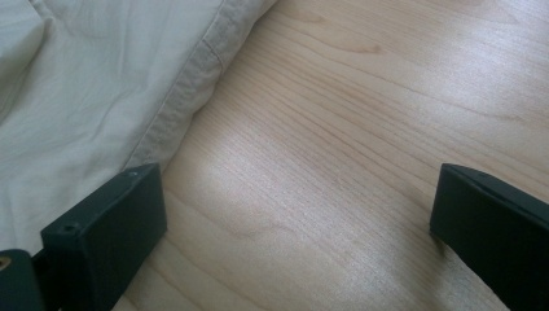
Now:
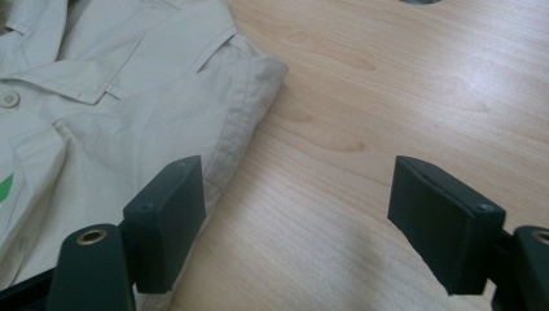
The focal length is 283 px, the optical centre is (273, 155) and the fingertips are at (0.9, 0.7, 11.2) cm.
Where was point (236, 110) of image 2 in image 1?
out of view
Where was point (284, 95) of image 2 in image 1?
out of view
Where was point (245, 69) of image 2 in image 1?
out of view
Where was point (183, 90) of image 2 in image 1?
out of view
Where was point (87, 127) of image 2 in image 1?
[69, 2]
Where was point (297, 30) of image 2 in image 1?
out of view
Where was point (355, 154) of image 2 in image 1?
[370, 56]
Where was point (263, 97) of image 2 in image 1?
out of view
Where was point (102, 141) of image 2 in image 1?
[86, 10]
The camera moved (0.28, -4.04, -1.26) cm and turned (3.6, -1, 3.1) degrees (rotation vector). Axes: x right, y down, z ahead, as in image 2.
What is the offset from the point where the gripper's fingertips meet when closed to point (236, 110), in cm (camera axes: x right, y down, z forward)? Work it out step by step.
Same point in image 1: out of view, so can't triangulate
Depth by eye ≈ 12.2 cm
Right of the camera = (x - centre x) × depth / focal length = (236 - 273) × 12.2 / 283 = -1.6 cm
Down from the camera = (y - centre y) × depth / focal length = (110 - 155) × 12.2 / 283 = -1.9 cm
Offset = (right, down, depth) - fingertips = (-1.6, -1.9, 12.2) - (0.9, 0.7, 11.2) = (-2.5, -2.6, 1.0) cm
Would the fingertips close on that exact spot? no
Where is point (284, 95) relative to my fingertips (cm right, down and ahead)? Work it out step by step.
Same point in image 1: out of view, so can't triangulate
Depth by eye ≈ 17.0 cm
Right of the camera = (x - centre x) × depth / focal length = (284 - 273) × 17.0 / 283 = 0.7 cm
Down from the camera = (y - centre y) × depth / focal length = (95 - 155) × 17.0 / 283 = -3.6 cm
Offset = (right, down, depth) - fingertips = (0.7, -3.6, 17.0) - (0.9, 0.7, 11.2) = (-0.2, -4.3, 5.8) cm
Would the fingertips close on that exact spot? no
